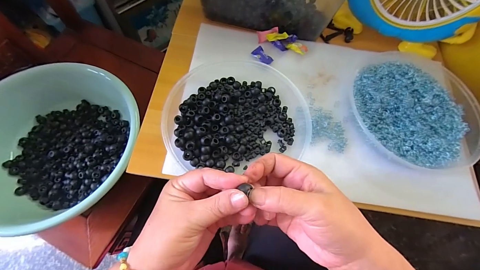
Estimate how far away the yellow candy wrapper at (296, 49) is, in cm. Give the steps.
Edges: (288, 43), (307, 51)
Actual size ≈ 4.2 cm
Size in the image = sqrt((307 - 288)^2 + (51 - 43)^2) = 21 px
Focal length ≈ 220 px
Depth = focal length * actual size / size in the image = 220 * 4.2 / 21 = 44.0 cm
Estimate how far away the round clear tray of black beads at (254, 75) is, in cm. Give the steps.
Edges: (160, 118), (311, 118)
Actual size ≈ 26.0 cm
Size in the image = 311 - 160 = 151 px
Depth = focal length * actual size / size in the image = 220 * 26.0 / 151 = 37.9 cm
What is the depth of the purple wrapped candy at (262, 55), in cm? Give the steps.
Edges: (255, 48), (270, 64)
Actual size ≈ 4.3 cm
Size in the image = sqrt((270 - 255)^2 + (64 - 48)^2) = 22 px
Depth = focal length * actual size / size in the image = 220 * 4.3 / 22 = 43.0 cm
